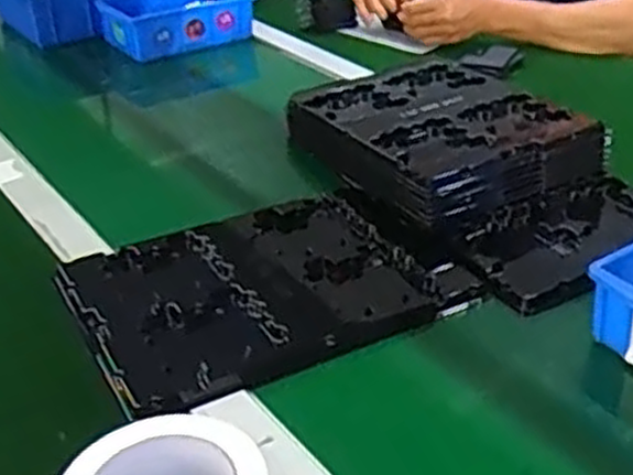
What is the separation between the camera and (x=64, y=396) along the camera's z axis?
605 mm

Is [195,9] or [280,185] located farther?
[195,9]

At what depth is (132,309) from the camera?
0.668 m

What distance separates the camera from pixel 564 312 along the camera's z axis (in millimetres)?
668

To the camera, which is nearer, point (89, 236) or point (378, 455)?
point (378, 455)

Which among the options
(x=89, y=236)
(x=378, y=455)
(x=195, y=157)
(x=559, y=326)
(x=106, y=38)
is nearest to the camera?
(x=378, y=455)

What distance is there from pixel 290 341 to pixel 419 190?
0.197 m

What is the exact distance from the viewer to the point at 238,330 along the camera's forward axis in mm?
632

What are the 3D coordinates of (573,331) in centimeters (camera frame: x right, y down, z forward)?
(19.4, 7.1, 65.5)

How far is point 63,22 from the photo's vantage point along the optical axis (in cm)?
112.7

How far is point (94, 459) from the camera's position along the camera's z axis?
1.585 ft

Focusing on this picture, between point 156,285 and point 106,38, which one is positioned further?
point 106,38

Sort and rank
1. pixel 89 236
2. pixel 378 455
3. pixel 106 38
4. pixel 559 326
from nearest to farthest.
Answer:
pixel 378 455 < pixel 559 326 < pixel 89 236 < pixel 106 38

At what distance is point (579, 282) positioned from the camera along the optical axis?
68.0 centimetres

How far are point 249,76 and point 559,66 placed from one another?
408mm

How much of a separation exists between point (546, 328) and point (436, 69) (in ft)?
1.302

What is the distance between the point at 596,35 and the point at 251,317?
0.678 meters

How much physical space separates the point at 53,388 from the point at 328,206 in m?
0.291

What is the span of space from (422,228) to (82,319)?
293 mm

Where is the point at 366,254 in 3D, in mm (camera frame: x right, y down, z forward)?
(42, 14, 731)

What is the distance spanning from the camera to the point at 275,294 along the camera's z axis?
680 millimetres

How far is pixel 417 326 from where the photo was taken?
65.9 cm

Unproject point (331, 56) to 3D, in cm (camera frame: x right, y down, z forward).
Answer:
(2.1, -24.5, 118.0)
